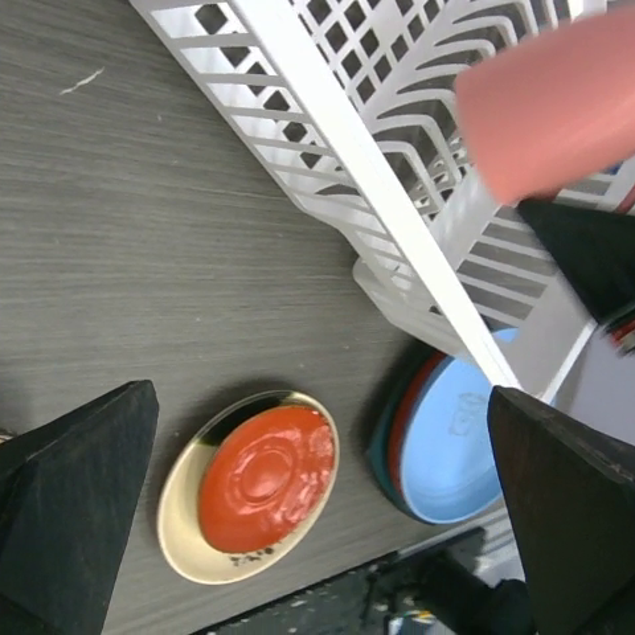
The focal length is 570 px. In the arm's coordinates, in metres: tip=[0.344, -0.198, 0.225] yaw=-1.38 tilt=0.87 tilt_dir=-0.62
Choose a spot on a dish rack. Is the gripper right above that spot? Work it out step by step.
Dish rack: pixel (323, 73)
Going straight down, the gripper lands at: (66, 260)
Error right in the picture ~ 0.053 m
Error up in the picture ~ 0.084 m
Picture right, in the arm's axes = (cos(yaw), sin(yaw)) = (cos(-1.38), sin(-1.38)) = (0.190, -0.982)
Picture up, in the arm's axes = (-sin(yaw), cos(yaw)) = (0.982, 0.190)
Move = error right * picture right + error up * picture up = 0.053 * (0.190, -0.982) + 0.084 * (0.982, 0.190) = (0.093, -0.036) m
Goal = tip + move = (0.344, -0.198) + (0.093, -0.036) = (0.437, -0.234) m
Distance to move = sqrt(0.093**2 + (-0.036)**2) = 0.100 m
Lined up (within 0.02 m)? 0.100 >= 0.02, so no
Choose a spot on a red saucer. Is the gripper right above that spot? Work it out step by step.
Red saucer: pixel (269, 472)
Going straight down, the gripper lands at: (66, 260)
Error right in the picture ~ 0.116 m
Error up in the picture ~ -0.171 m
Picture right, in the arm's axes = (cos(yaw), sin(yaw)) = (cos(-1.38), sin(-1.38)) = (0.190, -0.982)
Picture up, in the arm's axes = (-sin(yaw), cos(yaw)) = (0.982, 0.190)
Move = error right * picture right + error up * picture up = 0.116 * (0.190, -0.982) + (-0.171) * (0.982, 0.190) = (-0.146, -0.146) m
Goal = tip + move = (0.344, -0.198) + (-0.146, -0.146) = (0.198, -0.344) m
Distance to move = sqrt((-0.146)**2 + (-0.146)**2) = 0.206 m
Lined up (within 0.02 m)? 0.206 >= 0.02, so no
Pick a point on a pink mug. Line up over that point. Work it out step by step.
Pink mug: pixel (584, 95)
Going straight down, the gripper lands at: (66, 260)
Error right in the picture ~ 0.193 m
Error up in the picture ~ 0.082 m
Picture right, in the arm's axes = (cos(yaw), sin(yaw)) = (cos(-1.38), sin(-1.38)) = (0.190, -0.982)
Picture up, in the arm's axes = (-sin(yaw), cos(yaw)) = (0.982, 0.190)
Move = error right * picture right + error up * picture up = 0.193 * (0.190, -0.982) + 0.082 * (0.982, 0.190) = (0.117, -0.174) m
Goal = tip + move = (0.344, -0.198) + (0.117, -0.174) = (0.461, -0.372) m
Distance to move = sqrt(0.117**2 + (-0.174)**2) = 0.210 m
Lined up already (within 0.02 m)? 0.210 >= 0.02, so no
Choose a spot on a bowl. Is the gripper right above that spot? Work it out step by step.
Bowl: pixel (199, 561)
Going straight down, the gripper lands at: (66, 260)
Error right in the picture ~ 0.057 m
Error up in the picture ~ -0.220 m
Picture right, in the arm's axes = (cos(yaw), sin(yaw)) = (cos(-1.38), sin(-1.38)) = (0.190, -0.982)
Picture up, in the arm's axes = (-sin(yaw), cos(yaw)) = (0.982, 0.190)
Move = error right * picture right + error up * picture up = 0.057 * (0.190, -0.982) + (-0.220) * (0.982, 0.190) = (-0.205, -0.098) m
Goal = tip + move = (0.344, -0.198) + (-0.205, -0.098) = (0.139, -0.296) m
Distance to move = sqrt((-0.205)**2 + (-0.098)**2) = 0.227 m
Lined up (within 0.02 m)? 0.227 >= 0.02, so no
